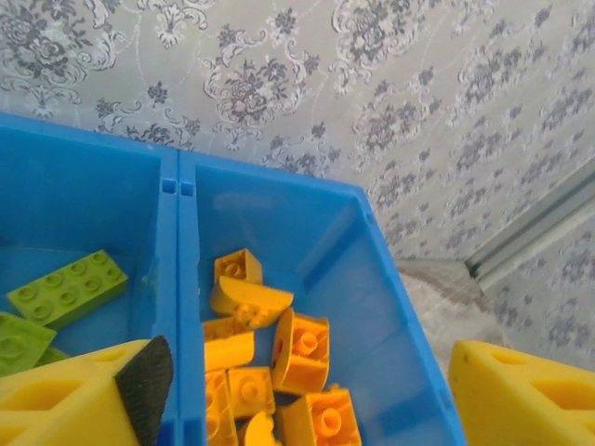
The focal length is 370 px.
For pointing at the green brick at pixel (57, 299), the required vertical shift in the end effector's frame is down.
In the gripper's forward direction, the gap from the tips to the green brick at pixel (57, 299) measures 5 in.
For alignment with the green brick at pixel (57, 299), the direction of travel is left.
